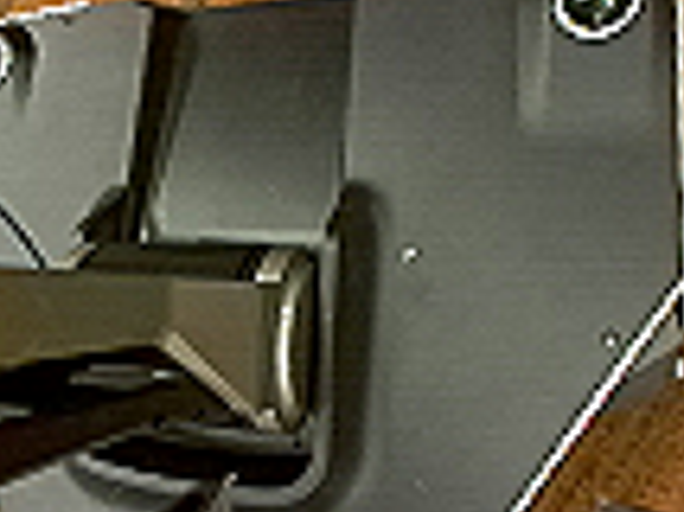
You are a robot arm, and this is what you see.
1. Say the depth of the spot at <271, 227>.
[1] 201.4cm
[2] 419.1cm
[3] 96.8cm
[4] 46.5cm
4
2. How far away does the spot at <508, 137> sit from the point where this was shot?
[1] 41.4cm
[2] 64.6cm
1
3. Checking: how far is the spot at <661, 195> from my camera right now?
[1] 77.8cm
[2] 38.4cm
[3] 319.1cm
[4] 157.5cm
2
